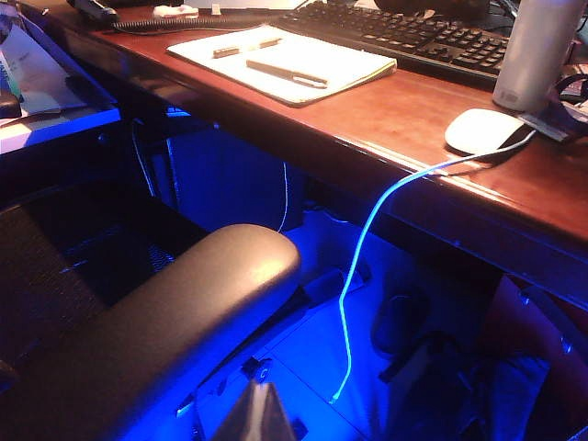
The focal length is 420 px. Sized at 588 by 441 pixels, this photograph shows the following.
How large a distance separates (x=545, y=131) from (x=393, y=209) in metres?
0.19

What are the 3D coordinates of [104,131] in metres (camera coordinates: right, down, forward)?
(-0.390, -0.177, 0.827)

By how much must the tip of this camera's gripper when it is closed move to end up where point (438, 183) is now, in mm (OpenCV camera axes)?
(135, -73, 290)

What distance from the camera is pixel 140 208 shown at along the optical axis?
0.71 metres

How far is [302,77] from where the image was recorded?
0.56m

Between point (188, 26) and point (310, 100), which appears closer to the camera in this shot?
point (310, 100)

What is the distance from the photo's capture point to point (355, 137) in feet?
1.44

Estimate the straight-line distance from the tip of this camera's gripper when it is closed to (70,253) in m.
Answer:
0.62

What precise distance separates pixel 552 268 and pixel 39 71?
38.38 inches

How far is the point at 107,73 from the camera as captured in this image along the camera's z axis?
74.5cm

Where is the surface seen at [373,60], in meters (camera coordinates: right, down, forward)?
(0.106, -0.240, 0.622)

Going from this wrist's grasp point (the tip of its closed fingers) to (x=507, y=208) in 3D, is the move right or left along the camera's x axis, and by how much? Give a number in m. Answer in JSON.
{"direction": "right", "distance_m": 0.184}

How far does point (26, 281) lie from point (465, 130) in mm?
594

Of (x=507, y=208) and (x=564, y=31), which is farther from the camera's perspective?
(x=564, y=31)

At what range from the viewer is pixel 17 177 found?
769 millimetres

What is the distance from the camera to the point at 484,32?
65.5 cm

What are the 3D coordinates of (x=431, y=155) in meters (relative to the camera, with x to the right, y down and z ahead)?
(0.129, -0.066, 0.416)

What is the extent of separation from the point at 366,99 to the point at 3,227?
591 millimetres

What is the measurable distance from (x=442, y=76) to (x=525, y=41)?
0.14 meters

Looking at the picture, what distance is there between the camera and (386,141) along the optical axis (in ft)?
1.43

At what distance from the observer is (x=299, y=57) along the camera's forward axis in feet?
2.04

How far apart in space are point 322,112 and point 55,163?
0.58 meters

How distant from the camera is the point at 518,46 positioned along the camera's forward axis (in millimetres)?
487

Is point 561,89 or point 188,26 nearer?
point 561,89

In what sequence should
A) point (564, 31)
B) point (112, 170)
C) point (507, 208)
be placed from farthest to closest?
point (112, 170) → point (564, 31) → point (507, 208)

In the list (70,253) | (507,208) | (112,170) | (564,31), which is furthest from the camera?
(112,170)

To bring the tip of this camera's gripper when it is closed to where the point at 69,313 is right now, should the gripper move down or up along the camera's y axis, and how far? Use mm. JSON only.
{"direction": "down", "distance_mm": 80}
